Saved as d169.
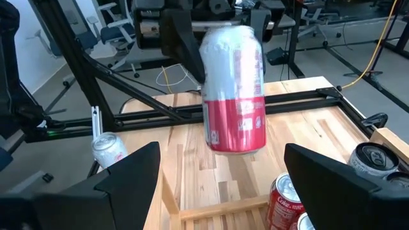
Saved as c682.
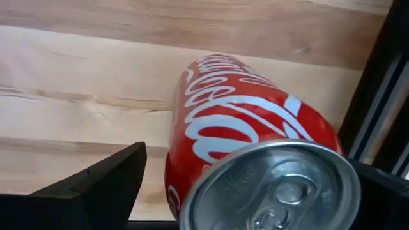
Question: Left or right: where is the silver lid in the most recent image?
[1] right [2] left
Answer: [1]

